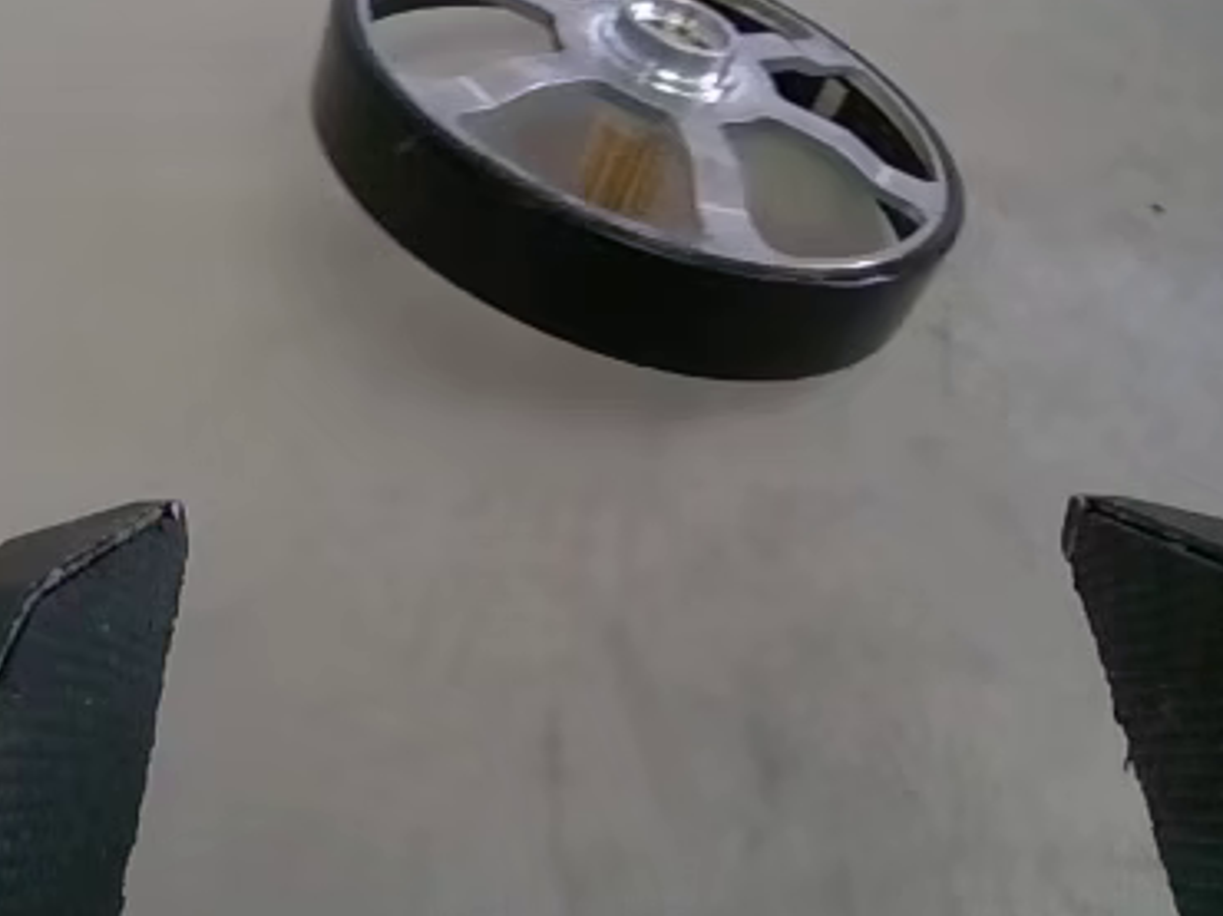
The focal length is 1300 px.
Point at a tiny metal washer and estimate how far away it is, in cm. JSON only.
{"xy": [646, 269], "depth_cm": 13.0}
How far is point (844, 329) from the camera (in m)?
0.142
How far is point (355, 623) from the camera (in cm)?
13.5
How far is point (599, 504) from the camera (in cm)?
14.8
